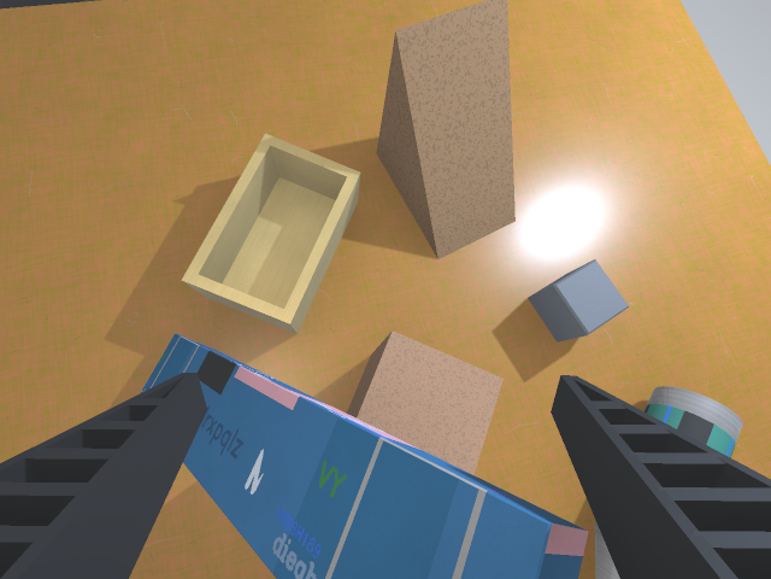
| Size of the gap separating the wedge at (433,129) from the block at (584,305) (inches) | 2 |
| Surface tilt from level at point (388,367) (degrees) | 0 |
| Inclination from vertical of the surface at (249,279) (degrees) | 90 |
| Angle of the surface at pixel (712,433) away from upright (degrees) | 80 |
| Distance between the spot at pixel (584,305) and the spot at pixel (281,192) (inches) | 10 |
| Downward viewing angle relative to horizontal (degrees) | 74 |
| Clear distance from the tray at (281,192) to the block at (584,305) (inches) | 6 |
